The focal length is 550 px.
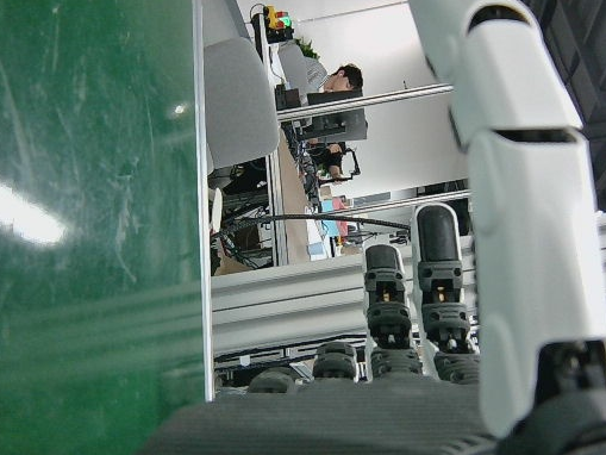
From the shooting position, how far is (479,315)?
7.7cm

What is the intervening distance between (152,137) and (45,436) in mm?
161

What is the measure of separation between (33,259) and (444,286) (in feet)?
0.468

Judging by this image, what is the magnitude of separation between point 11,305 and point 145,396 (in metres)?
0.094

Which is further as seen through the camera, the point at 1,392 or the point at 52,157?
the point at 52,157

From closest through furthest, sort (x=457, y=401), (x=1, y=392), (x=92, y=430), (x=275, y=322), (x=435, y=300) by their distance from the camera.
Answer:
1. (x=457, y=401)
2. (x=1, y=392)
3. (x=92, y=430)
4. (x=435, y=300)
5. (x=275, y=322)

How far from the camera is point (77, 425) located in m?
0.157

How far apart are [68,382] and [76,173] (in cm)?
6.6

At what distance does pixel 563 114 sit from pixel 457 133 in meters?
0.020

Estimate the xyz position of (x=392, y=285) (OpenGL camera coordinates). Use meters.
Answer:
(0.037, -0.024, -0.230)

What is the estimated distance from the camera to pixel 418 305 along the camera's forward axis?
0.216 meters

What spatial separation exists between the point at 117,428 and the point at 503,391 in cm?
14.8

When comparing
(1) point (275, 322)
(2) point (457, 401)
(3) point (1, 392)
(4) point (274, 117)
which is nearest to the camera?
(2) point (457, 401)

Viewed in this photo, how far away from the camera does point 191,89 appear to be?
365mm

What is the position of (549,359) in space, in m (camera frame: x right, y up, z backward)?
(0.031, -0.017, -0.068)

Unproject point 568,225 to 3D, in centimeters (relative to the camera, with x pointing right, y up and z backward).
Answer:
(3.5, 0.0, -7.1)

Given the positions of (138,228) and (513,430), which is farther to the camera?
(138,228)

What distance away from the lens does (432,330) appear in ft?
0.671

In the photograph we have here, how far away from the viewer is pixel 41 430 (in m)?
0.138

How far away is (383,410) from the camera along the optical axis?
8.9 cm

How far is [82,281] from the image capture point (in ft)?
0.576

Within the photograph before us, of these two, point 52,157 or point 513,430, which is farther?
point 52,157

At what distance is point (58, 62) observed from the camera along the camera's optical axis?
0.180 meters
